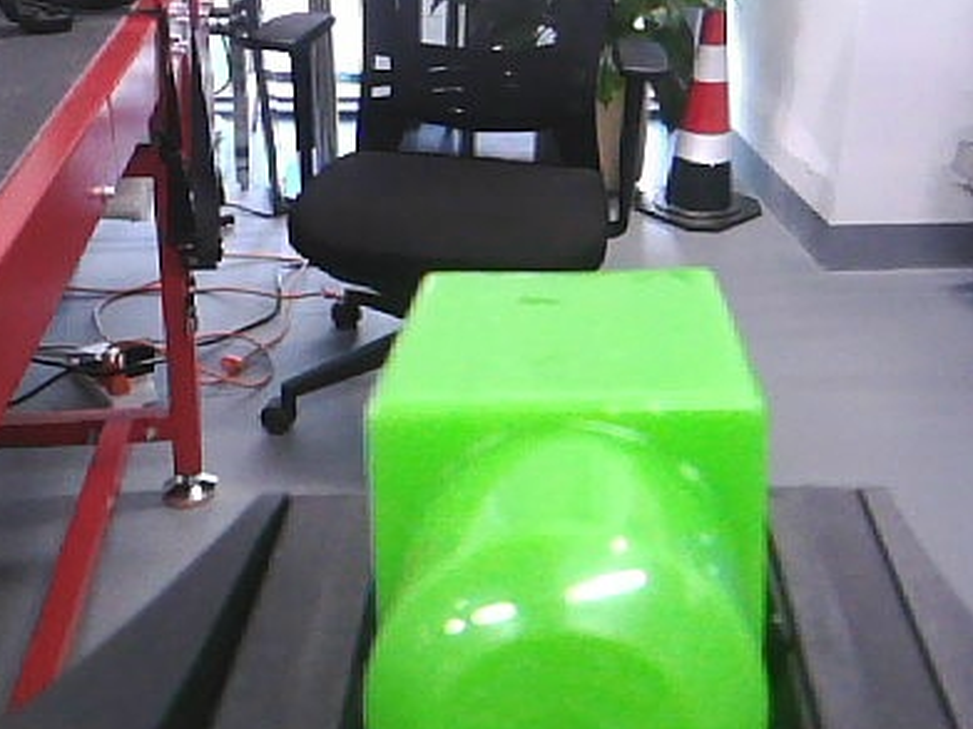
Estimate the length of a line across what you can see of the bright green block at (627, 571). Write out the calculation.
Real span ~ 3.0 cm
Edges: (374, 571), (770, 571)
Apparent span = 770 - 374 = 396 px
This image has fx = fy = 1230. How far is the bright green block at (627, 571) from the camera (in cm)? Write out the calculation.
Distance from the camera = focal length * real span / apparent span = 1230 * 3.0 / 396 = 9.3 cm
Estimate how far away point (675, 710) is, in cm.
7.9
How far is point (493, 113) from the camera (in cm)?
234.0
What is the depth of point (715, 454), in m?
0.093
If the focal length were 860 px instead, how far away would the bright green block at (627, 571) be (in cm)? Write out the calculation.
Distance from the camera = focal length * real span / apparent span = 860 * 3.0 / 396 = 6.5 cm
